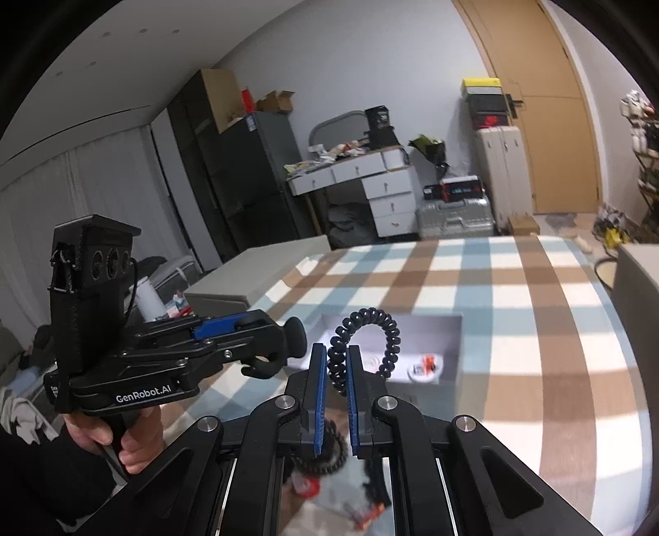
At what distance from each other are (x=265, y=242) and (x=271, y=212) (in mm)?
352

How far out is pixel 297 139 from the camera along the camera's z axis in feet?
7.072

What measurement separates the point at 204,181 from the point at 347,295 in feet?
8.594

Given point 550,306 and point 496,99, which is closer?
point 550,306

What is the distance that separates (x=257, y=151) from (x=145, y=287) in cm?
144.0

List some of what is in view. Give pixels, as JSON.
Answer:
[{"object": "black spiral hair tie", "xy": [370, 330]}]

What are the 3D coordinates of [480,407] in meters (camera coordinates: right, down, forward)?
(0.141, 0.120, 0.201)

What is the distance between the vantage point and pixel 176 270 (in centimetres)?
155.3

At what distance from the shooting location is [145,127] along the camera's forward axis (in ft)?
7.026

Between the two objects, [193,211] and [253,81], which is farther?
[193,211]

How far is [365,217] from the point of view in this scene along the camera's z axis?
2038 millimetres

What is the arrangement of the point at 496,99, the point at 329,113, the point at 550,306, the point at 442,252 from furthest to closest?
the point at 329,113 → the point at 496,99 → the point at 442,252 → the point at 550,306

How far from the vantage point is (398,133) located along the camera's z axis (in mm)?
1786

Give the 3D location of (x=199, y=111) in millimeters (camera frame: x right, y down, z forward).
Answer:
(-1430, -1815, 1883)

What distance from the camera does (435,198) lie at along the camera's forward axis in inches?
57.13

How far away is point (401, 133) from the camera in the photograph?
5.835ft

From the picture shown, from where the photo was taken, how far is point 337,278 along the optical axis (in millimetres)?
583

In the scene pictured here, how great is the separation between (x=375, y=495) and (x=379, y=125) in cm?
184.8
